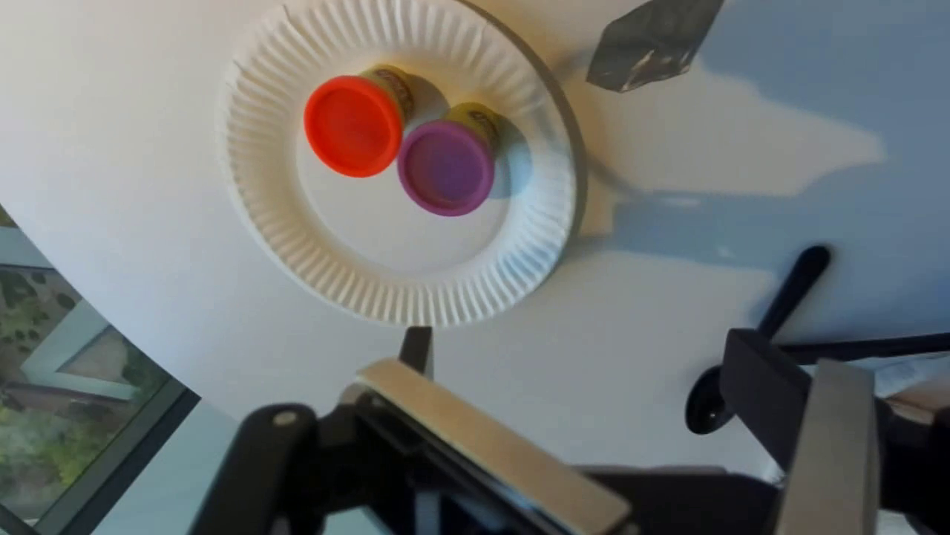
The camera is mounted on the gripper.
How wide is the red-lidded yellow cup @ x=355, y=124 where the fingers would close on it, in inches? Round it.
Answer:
2 in
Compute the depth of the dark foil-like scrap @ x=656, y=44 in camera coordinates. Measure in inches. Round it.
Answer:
11 in
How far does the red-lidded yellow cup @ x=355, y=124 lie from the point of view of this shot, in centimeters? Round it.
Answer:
27 cm
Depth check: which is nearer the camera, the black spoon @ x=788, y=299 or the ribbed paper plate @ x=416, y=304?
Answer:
the black spoon
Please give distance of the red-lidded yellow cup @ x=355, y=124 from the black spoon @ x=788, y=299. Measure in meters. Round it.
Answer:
0.27 m
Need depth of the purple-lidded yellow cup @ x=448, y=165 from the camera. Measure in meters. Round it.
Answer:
0.27 m
